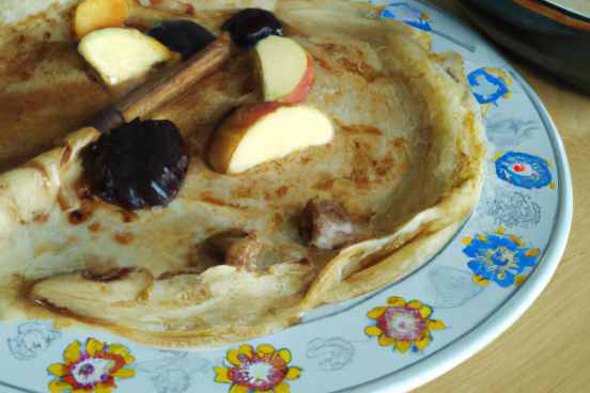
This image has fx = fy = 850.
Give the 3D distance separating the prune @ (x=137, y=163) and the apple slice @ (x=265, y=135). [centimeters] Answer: Close to 5 centimeters.
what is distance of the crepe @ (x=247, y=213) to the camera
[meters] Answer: About 0.32 meters.
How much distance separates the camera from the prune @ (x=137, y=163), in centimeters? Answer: Maybe 31 centimeters.
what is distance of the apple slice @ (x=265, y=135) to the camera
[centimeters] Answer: Close to 33 centimeters.
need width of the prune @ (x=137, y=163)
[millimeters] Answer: I'd say 39 millimeters.
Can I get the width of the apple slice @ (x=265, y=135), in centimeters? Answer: Something like 2 centimeters.
